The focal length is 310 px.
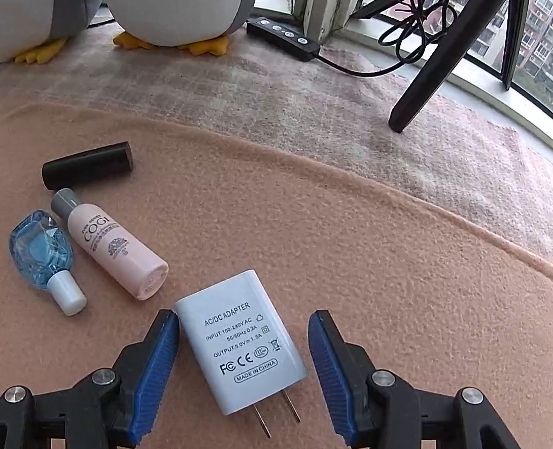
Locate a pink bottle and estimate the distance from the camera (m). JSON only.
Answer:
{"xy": [119, 249], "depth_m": 0.116}

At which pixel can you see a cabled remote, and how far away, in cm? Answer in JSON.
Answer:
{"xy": [282, 35], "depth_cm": 23.2}

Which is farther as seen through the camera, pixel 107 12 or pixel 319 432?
pixel 107 12

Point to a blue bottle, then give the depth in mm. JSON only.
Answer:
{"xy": [40, 253], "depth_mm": 113}

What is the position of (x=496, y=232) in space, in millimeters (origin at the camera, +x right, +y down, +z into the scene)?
(156, 4, 181)

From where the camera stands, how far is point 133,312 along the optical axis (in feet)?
0.41

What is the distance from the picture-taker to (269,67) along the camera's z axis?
0.22m

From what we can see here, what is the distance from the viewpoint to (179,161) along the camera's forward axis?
0.16 metres

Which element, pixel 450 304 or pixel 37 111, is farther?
pixel 37 111

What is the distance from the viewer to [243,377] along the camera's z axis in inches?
3.90

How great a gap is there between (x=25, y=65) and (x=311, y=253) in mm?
316

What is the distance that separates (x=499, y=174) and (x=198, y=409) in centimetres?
26.7

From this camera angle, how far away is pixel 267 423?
11.1 cm

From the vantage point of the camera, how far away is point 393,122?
20.3 cm

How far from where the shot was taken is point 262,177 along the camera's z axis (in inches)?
6.54

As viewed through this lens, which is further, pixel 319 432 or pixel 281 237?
pixel 281 237

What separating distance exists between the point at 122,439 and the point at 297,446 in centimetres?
8.1

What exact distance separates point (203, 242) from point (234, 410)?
0.08 metres

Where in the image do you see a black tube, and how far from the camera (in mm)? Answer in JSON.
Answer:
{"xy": [87, 171], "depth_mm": 143}

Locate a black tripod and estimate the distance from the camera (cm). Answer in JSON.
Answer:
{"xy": [459, 20], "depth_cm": 14.4}

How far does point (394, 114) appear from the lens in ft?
0.66

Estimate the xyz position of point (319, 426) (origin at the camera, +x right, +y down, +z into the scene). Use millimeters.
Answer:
(21, 85, 113)
